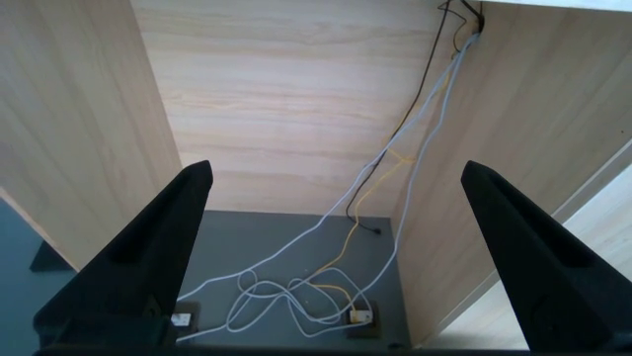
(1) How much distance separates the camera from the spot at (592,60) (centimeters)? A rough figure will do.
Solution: ~45cm
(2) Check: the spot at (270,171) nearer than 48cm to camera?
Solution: No
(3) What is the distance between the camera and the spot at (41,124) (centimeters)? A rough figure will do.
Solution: ~50cm
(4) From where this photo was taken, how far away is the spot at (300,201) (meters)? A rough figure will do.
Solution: ~1.18m
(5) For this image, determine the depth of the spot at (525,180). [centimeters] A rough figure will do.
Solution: ~56cm
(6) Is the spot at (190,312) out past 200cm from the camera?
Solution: No
